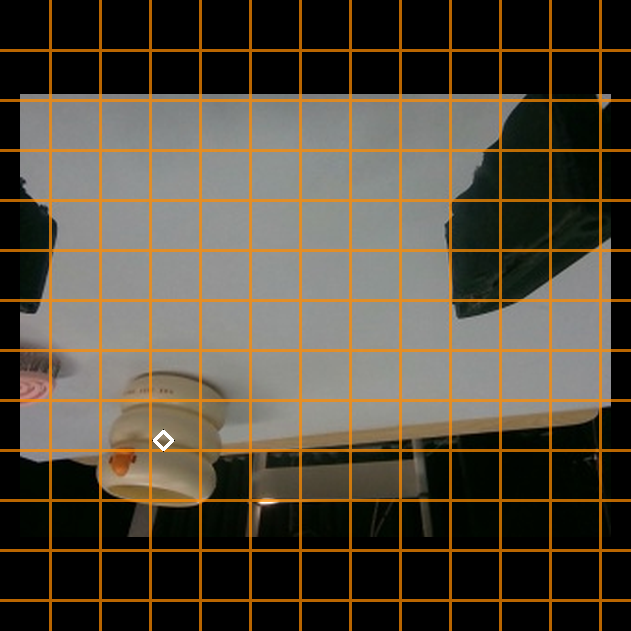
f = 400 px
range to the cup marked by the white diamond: 13.3 inches
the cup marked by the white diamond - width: 3.8 inches
